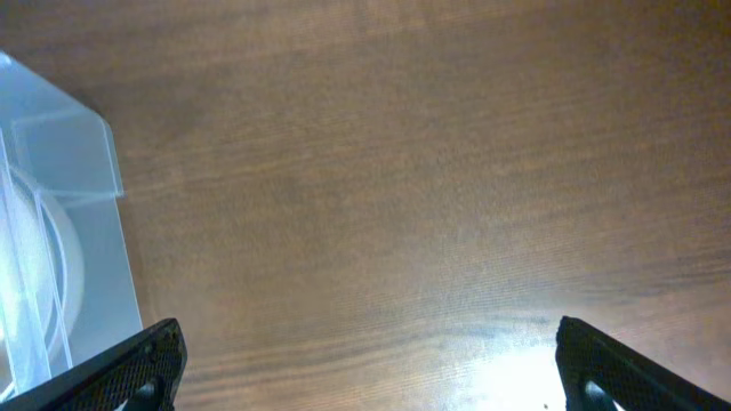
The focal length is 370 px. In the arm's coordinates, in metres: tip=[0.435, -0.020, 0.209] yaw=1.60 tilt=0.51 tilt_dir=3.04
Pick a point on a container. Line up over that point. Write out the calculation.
Container: at (89, 291)
Going straight down, the gripper lands at: (344, 265)
Offset right in the picture ≈ -0.197 m
Offset up in the picture ≈ -0.019 m
Picture right, in the arm's axes = (cos(yaw), sin(yaw)) = (cos(1.60), sin(1.60)) = (-0.029, 1.000)
Picture up, in the arm's axes = (-sin(yaw), cos(yaw)) = (-1.000, -0.029)
Move = offset right * picture right + offset up * picture up = -0.197 * (-0.029, 1.000) + (-0.019) * (-1.000, -0.029) = (0.025, -0.196) m
Target = tip + move = (0.435, -0.020) + (0.025, -0.196) = (0.460, -0.216) m
Length of the move = sqrt(0.025^2 + (-0.196)^2) = 0.198 m
Lined up to begin with (within 0.02 m)? 0.198 >= 0.02, so no
